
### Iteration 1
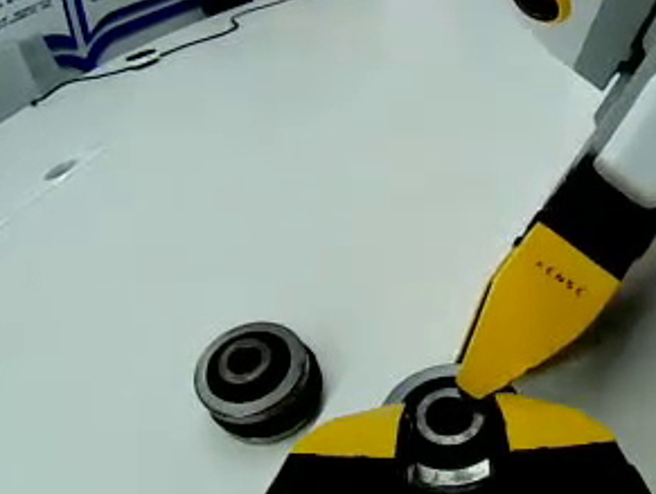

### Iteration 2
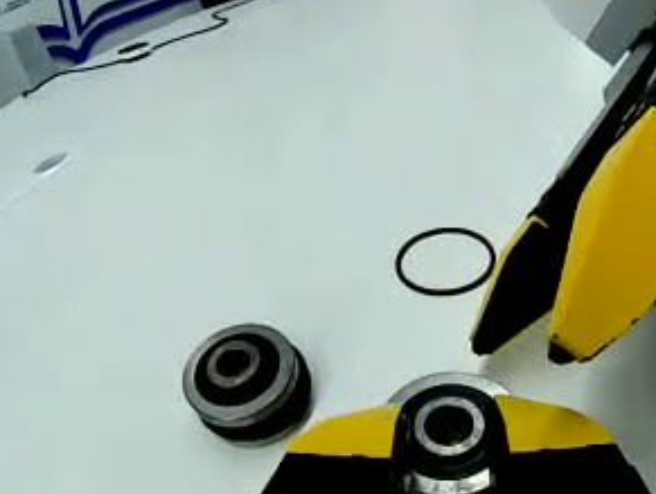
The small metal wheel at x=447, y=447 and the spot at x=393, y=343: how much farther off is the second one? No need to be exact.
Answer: 6 centimeters
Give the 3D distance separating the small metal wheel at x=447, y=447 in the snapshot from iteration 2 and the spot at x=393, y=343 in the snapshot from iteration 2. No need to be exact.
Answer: 6 centimeters
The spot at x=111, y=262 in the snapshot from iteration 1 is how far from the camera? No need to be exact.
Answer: 27 centimeters
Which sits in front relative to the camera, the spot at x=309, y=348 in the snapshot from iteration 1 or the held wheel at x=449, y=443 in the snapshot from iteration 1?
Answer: the held wheel at x=449, y=443 in the snapshot from iteration 1
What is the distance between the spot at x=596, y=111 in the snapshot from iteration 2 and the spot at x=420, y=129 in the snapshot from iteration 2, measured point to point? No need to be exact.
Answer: 13 centimeters
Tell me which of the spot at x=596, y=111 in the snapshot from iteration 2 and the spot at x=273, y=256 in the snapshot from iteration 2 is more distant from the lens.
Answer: the spot at x=596, y=111 in the snapshot from iteration 2
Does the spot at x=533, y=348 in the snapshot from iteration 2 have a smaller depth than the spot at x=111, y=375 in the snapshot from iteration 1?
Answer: yes
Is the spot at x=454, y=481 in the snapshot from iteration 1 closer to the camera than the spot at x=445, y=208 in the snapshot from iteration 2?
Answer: yes
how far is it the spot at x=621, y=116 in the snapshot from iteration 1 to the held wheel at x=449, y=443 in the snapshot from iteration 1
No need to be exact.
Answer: 9 centimeters
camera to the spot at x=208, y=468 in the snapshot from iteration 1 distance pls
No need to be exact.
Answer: 15 centimeters
